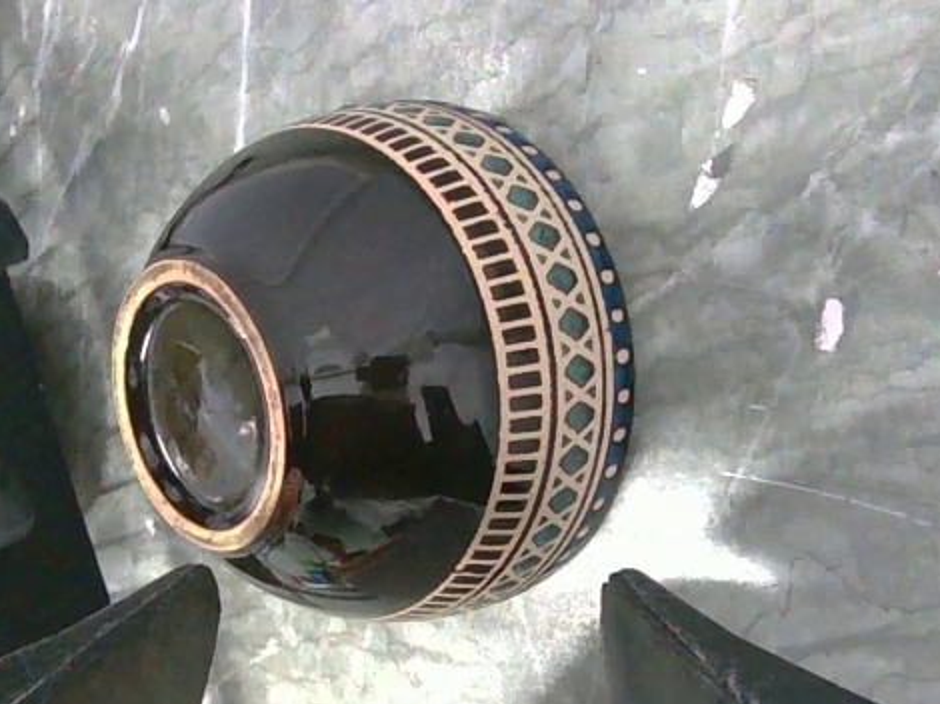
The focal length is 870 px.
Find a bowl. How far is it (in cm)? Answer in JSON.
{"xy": [375, 339], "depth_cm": 14.1}
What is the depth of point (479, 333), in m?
0.143
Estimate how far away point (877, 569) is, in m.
0.143
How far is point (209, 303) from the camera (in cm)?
14.6
